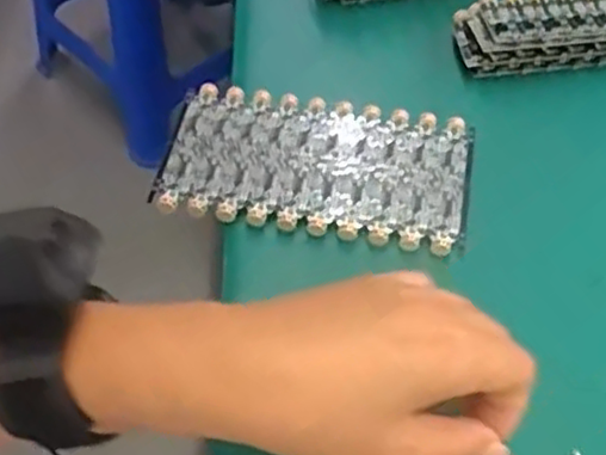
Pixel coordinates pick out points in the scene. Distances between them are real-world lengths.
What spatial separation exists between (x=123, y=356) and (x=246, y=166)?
16.4 centimetres

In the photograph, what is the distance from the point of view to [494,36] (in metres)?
0.458

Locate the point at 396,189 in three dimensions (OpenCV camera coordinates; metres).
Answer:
(0.049, -0.020, 0.417)

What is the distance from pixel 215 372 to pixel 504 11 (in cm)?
30.0

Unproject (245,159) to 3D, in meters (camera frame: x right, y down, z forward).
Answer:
(-0.031, -0.037, 0.431)

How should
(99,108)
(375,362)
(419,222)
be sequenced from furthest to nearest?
(99,108), (419,222), (375,362)

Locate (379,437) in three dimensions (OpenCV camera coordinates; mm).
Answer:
(28, 76, 287)

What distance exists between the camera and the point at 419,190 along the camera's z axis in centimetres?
41.7

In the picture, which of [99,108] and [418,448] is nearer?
[418,448]

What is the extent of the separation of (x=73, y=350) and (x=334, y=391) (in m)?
0.096

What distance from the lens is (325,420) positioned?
284mm

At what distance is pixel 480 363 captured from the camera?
291 millimetres

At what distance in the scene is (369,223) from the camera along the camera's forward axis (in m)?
0.407

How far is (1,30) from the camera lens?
62.56 inches

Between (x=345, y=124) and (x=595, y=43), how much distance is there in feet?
0.512

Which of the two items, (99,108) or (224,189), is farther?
(99,108)

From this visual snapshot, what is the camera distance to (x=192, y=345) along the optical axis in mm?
289

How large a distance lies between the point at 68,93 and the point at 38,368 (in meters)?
1.279

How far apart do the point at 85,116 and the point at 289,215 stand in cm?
118.7

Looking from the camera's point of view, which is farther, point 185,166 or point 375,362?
point 185,166

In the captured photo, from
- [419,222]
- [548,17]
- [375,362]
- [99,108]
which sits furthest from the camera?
[99,108]

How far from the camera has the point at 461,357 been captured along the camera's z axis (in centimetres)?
28.8

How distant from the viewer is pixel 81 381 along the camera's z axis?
0.286 meters
